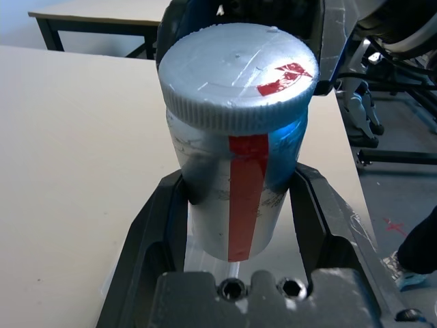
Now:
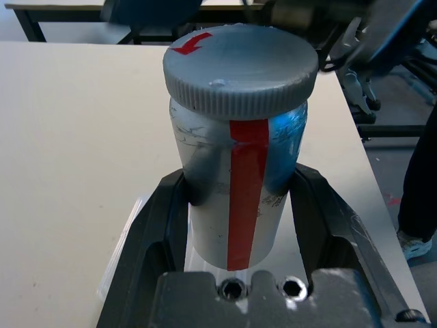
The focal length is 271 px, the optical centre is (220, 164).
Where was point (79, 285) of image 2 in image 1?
[78, 285]
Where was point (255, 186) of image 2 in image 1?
moved
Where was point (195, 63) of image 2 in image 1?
moved
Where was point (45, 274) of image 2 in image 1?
[47, 272]
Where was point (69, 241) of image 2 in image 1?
[71, 243]
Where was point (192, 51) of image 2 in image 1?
moved
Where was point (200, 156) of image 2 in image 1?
moved
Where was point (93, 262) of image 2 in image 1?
[93, 264]
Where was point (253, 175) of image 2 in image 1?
moved
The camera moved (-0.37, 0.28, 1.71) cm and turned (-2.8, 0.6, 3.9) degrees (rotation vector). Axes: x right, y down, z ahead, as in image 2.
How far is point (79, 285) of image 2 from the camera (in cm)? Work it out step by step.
Match in image 1: (78, 285)
Lens distortion: small
With the camera's turn undone = (78, 285) rotated by (2.8, -0.6, -3.9) degrees = (85, 279)
Disparity in x = 85 - 79 = 6 px, too small to triangulate
Estimated depth ≈ 22.5 cm
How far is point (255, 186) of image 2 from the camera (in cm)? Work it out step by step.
Match in image 1: it moved, so can't triangulate
Estimated depth ≈ 9.8 cm
